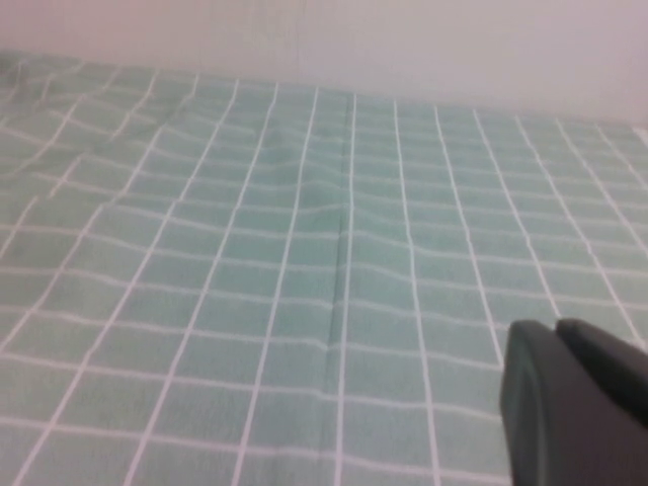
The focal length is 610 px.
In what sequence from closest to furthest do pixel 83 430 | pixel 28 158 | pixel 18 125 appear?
pixel 83 430 < pixel 28 158 < pixel 18 125

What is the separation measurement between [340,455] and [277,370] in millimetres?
66

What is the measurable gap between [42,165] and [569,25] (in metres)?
0.569

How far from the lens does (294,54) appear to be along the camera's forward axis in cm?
73.7

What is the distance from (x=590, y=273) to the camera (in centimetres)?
46.0

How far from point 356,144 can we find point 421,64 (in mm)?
167

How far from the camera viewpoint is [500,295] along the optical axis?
42.8 centimetres

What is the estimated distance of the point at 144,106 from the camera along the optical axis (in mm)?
668

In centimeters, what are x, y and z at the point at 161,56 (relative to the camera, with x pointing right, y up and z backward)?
(-19.0, 23.9, -75.7)

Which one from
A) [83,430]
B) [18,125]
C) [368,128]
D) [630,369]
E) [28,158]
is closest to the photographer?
[630,369]

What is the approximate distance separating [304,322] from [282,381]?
0.174 feet

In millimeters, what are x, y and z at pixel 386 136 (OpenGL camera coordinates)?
(76, 123, -659)

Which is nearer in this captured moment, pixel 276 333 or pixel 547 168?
pixel 276 333

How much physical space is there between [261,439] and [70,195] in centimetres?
28.2

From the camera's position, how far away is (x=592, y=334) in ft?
0.331

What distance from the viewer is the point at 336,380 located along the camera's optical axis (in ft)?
1.133

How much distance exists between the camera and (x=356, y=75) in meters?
0.743

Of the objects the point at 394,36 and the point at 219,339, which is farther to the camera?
the point at 394,36

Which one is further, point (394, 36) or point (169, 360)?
point (394, 36)

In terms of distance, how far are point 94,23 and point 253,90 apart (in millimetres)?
209

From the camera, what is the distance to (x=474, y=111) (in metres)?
0.745

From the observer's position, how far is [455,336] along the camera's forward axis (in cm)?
38.6

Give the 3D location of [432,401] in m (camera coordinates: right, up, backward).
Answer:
(0.064, -0.084, -0.338)
